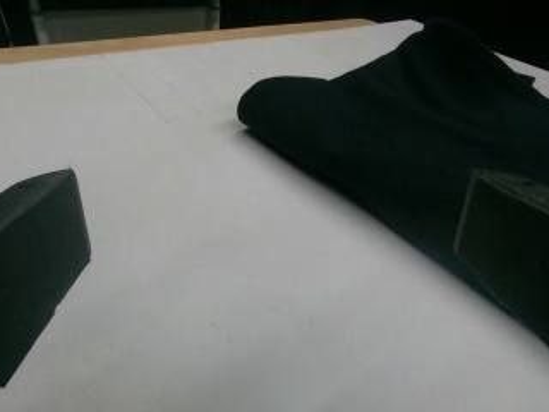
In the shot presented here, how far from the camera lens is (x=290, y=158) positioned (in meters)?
0.268

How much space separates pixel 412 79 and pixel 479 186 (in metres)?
0.300

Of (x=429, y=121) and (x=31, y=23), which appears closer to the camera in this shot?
(x=429, y=121)

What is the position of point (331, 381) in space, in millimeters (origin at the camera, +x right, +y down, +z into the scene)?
(22, 70, 148)

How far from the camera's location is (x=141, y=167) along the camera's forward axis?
233 mm

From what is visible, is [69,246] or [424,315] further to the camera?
[424,315]

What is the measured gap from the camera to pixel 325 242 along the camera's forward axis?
209 mm

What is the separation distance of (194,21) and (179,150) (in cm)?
165.7

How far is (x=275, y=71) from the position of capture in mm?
395

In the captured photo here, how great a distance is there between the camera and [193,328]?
155 mm

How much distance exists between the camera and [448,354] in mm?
167

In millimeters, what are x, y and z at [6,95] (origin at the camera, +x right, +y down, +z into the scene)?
(-210, -87, 276)

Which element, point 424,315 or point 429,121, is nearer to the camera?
point 424,315

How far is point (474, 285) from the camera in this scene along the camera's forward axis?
20.0cm

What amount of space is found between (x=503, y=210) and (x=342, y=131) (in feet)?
0.632

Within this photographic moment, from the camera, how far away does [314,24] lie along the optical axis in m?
0.635

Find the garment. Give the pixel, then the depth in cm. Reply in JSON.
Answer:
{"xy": [424, 121], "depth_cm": 30.7}

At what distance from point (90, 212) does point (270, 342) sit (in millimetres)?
119
